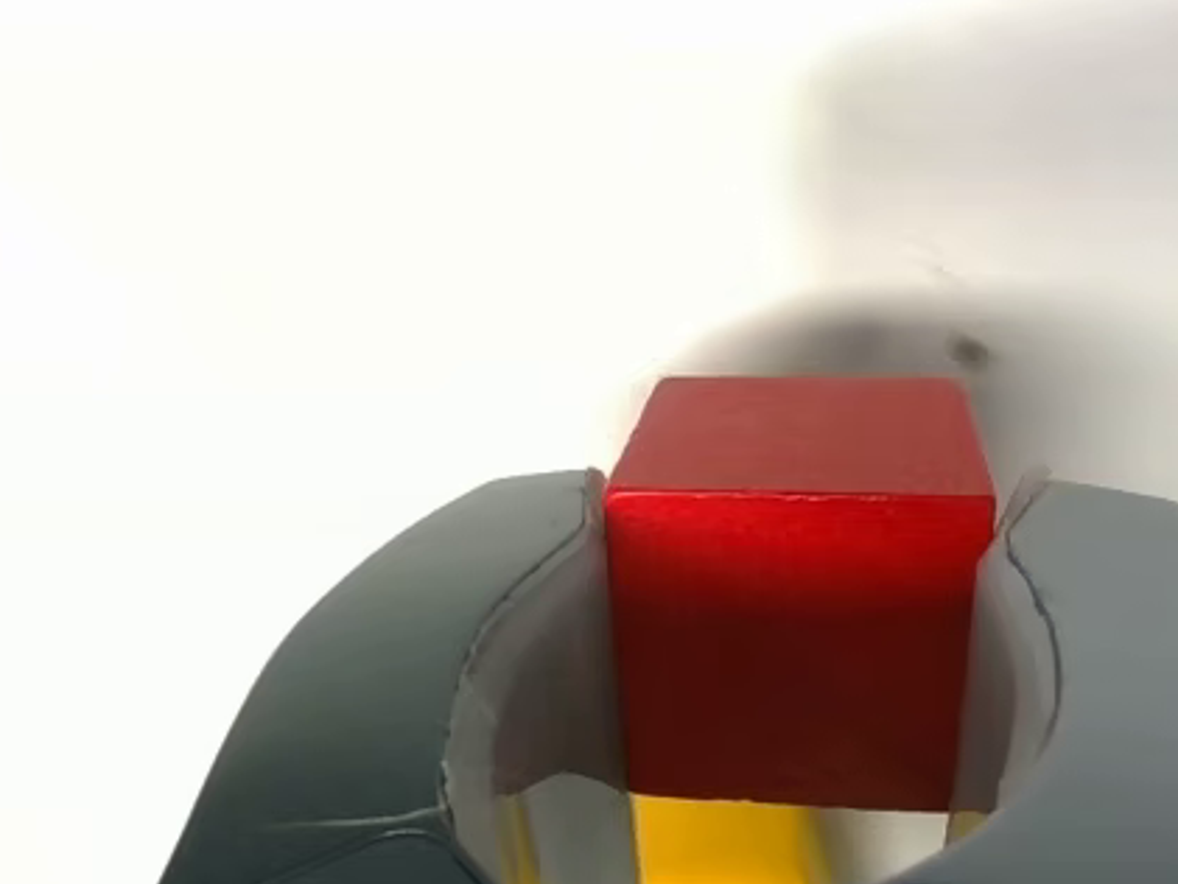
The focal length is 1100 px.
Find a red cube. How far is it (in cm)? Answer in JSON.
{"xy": [801, 527], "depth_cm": 11.3}
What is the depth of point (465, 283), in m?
0.218
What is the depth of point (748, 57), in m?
0.197
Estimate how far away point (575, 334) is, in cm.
22.0
